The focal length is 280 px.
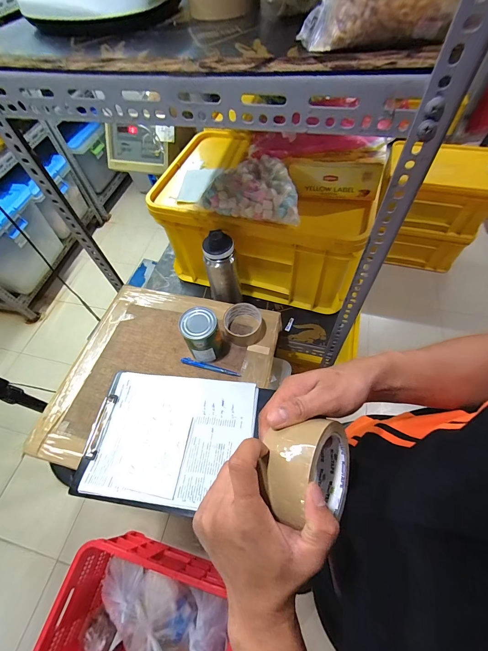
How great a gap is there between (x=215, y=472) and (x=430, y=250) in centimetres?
183.8

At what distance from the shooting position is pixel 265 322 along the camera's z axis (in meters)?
0.650

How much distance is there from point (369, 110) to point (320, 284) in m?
0.446

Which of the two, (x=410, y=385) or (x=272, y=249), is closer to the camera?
(x=410, y=385)

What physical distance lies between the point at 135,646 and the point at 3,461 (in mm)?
1044

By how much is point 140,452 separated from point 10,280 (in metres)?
1.670

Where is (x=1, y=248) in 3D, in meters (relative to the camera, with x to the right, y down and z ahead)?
(-1.261, -0.402, 1.466)

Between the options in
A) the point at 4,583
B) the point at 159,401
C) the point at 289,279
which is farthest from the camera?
the point at 4,583

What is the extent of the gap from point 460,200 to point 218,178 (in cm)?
147.0

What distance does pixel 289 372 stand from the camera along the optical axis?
27.62 inches

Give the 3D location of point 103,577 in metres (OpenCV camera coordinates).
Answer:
(-0.521, 0.931, 1.043)

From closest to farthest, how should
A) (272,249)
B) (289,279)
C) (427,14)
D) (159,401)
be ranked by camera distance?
(427,14) → (159,401) → (272,249) → (289,279)

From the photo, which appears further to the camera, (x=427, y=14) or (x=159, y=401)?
(x=159, y=401)

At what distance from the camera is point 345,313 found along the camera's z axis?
0.600 meters

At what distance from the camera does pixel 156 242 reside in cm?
216.1

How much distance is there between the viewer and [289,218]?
0.579 meters

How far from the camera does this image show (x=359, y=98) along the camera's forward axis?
0.289 metres

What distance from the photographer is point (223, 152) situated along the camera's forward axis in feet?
2.715

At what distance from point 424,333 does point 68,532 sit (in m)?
2.057

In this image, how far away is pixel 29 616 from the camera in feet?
3.603

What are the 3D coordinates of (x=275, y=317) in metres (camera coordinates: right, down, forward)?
(0.074, -0.020, 0.664)

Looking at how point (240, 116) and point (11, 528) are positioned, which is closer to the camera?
point (240, 116)

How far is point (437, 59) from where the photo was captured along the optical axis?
0.250 meters
